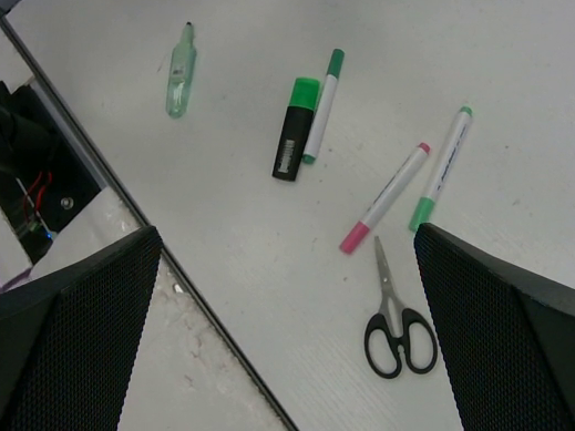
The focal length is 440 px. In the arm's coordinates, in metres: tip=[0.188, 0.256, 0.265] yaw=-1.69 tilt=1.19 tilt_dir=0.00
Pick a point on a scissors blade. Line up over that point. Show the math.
Scissors blade: at (384, 273)
Where the gripper would land: (372, 272)
Gap right in the picture ≈ 0.011 m
Gap up in the picture ≈ -0.001 m
Picture right, in the arm's axes = (cos(yaw), sin(yaw)) = (cos(-1.69), sin(-1.69)) = (-0.119, -0.993)
Picture up, in the arm's axes = (-sin(yaw), cos(yaw)) = (0.993, -0.119)
Move = gap right × picture right + gap up × picture up = 0.011 × (-0.119, -0.993) + (-0.001) × (0.993, -0.119) = (-0.002, -0.011) m
Target = tip + move = (0.188, 0.256) + (-0.002, -0.011) = (0.186, 0.245) m
Distance to move = √((-0.002)² + (-0.011)²) = 0.011 m
Lined up before the move (within 0.02 m)? 0.011 < 0.02, so yes
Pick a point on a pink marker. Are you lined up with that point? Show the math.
Pink marker: at (411, 165)
Where the gripper would land: (372, 272)
Gap right in the picture ≈ 0.040 m
Gap up in the picture ≈ 0.093 m
Picture right, in the arm's axes = (cos(yaw), sin(yaw)) = (cos(-1.69), sin(-1.69)) = (-0.119, -0.993)
Picture up, in the arm's axes = (-sin(yaw), cos(yaw)) = (0.993, -0.119)
Move = gap right × picture right + gap up × picture up = 0.040 × (-0.119, -0.993) + 0.093 × (0.993, -0.119) = (0.088, -0.051) m
Target = tip + move = (0.188, 0.256) + (0.088, -0.051) = (0.276, 0.205) m
Distance to move = √(0.088² + (-0.051)²) = 0.102 m
Lined up (within 0.02 m)? 0.102 ≥ 0.02, so no
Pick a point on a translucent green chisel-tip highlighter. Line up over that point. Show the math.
Translucent green chisel-tip highlighter: at (185, 53)
Where the gripper would land: (372, 272)
Gap right in the picture ≈ -0.195 m
Gap up in the picture ≈ 0.243 m
Picture right, in the arm's axes = (cos(yaw), sin(yaw)) = (cos(-1.69), sin(-1.69)) = (-0.119, -0.993)
Picture up, in the arm's axes = (-sin(yaw), cos(yaw)) = (0.993, -0.119)
Move = gap right × picture right + gap up × picture up = -0.195 × (-0.119, -0.993) + 0.243 × (0.993, -0.119) = (0.265, 0.165) m
Target = tip + move = (0.188, 0.256) + (0.265, 0.165) = (0.453, 0.421) m
Distance to move = √(0.265² + 0.165²) = 0.312 m
Lined up before the move (within 0.02 m)? 0.312 ≥ 0.02, so no
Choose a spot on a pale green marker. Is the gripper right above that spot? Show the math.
Pale green marker: at (461, 125)
Where the gripper would land: (372, 272)
Gap right in the picture ≈ 0.086 m
Gap up in the picture ≈ 0.127 m
Picture right, in the arm's axes = (cos(yaw), sin(yaw)) = (cos(-1.69), sin(-1.69)) = (-0.119, -0.993)
Picture up, in the arm's axes = (-sin(yaw), cos(yaw)) = (0.993, -0.119)
Move = gap right × picture right + gap up × picture up = 0.086 × (-0.119, -0.993) + 0.127 × (0.993, -0.119) = (0.116, -0.101) m
Target = tip + move = (0.188, 0.256) + (0.116, -0.101) = (0.304, 0.155) m
Distance to move = √(0.116² + (-0.101)²) = 0.154 m
Lined up (within 0.02 m)? 0.154 ≥ 0.02, so no
